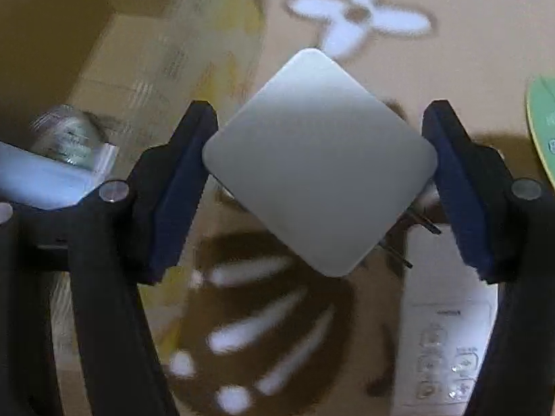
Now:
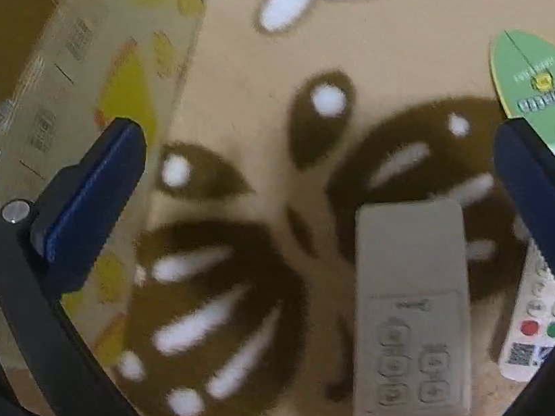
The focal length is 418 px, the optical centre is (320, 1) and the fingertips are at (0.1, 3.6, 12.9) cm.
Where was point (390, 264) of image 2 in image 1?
[433, 276]
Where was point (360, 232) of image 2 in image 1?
[409, 248]
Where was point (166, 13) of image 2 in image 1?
[236, 35]
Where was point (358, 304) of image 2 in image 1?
[402, 312]
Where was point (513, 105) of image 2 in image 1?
[544, 145]
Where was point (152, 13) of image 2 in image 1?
[226, 35]
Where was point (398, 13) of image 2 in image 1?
[447, 52]
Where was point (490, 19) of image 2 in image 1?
[528, 64]
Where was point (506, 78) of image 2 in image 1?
[539, 119]
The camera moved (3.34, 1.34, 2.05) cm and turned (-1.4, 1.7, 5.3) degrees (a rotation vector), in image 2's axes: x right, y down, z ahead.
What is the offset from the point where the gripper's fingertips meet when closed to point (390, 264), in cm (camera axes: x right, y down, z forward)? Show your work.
Same point in image 1: (433, 276)
Lens distortion: too large to triangulate
Estimated depth ≈ 15.4 cm
Right of the camera ≈ 3.0 cm
Down from the camera ≈ 11.4 cm
Offset = (right, down, depth) - fingertips = (3.0, 11.4, 15.4) - (0.1, 3.6, 12.9) = (2.9, 7.8, 2.5) cm
Would closing now pinch that exact spot? no
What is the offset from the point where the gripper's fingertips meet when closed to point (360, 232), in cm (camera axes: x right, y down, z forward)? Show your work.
Same point in image 1: (409, 248)
Lens distortion: too large to triangulate
Estimated depth ≈ 16.7 cm
Right of the camera ≈ 1.8 cm
Down from the camera ≈ 10.4 cm
Offset = (right, down, depth) - fingertips = (1.8, 10.4, 16.7) - (0.1, 3.6, 12.9) = (1.7, 6.8, 3.8) cm
Would closing now pinch that exact spot? no
